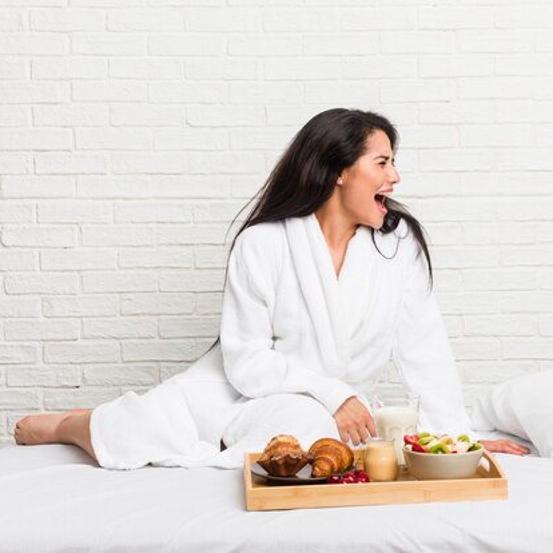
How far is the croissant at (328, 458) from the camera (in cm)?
202.0
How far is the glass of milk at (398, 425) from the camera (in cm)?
216.6
